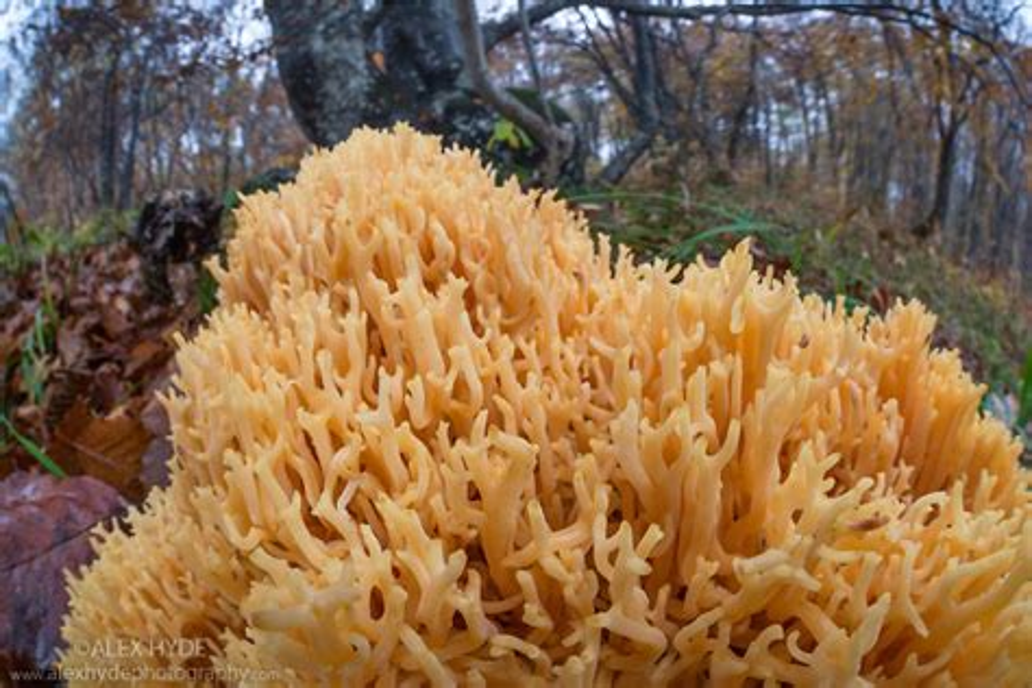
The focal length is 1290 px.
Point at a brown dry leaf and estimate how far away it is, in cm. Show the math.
Position in the image: (103, 449)
Edge pixels: (59, 425), (140, 469)
Span in pixels = √((140 - 59)² + (469 - 425)²) = 92 px
Physical span ≈ 5.0 cm
Depth = focal length × physical span / span in pixels = 1290 × 5.0 / 92 = 70.1 cm
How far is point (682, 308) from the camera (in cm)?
54.1
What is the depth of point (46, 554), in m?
0.64
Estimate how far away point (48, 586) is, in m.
0.63
